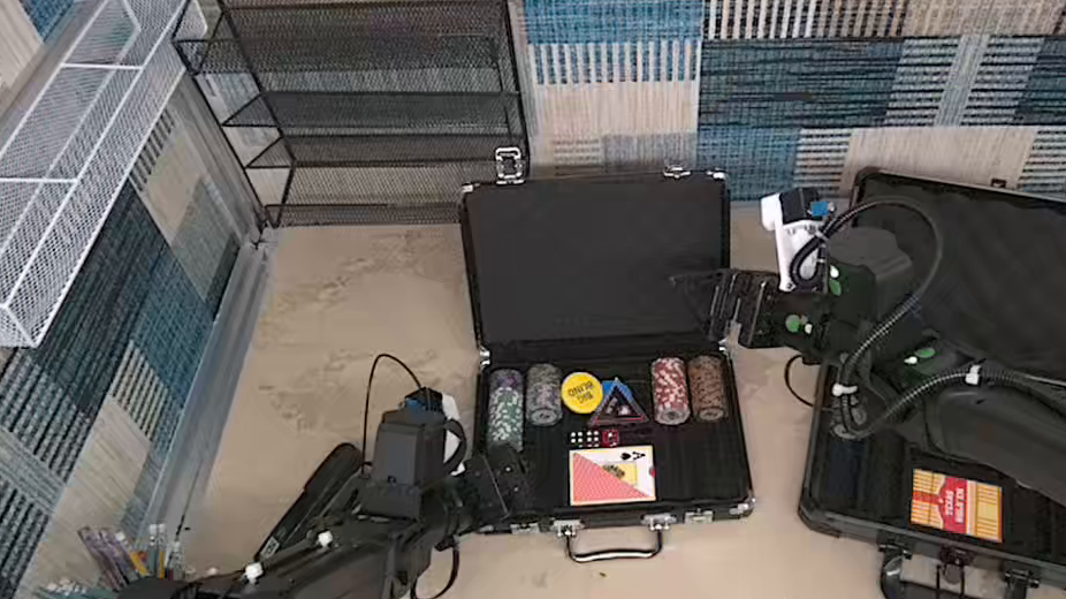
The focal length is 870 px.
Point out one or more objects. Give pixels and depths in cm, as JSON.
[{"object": "grey poker case", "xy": [959, 517], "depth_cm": 90.4}, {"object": "orange card deck box", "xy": [958, 505], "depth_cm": 91.5}, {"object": "pink card deck", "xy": [599, 476], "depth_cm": 94.5}, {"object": "black wire mesh shelf", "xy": [357, 85], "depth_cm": 111.6}, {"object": "black stapler", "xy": [326, 488], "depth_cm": 90.2}]
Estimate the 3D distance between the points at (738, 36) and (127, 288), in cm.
76.3
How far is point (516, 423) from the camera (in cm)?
96.8
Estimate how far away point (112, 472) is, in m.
0.93
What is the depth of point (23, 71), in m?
0.81
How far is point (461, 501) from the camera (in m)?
0.81
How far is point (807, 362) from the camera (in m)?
0.78
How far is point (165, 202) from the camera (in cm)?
105.8
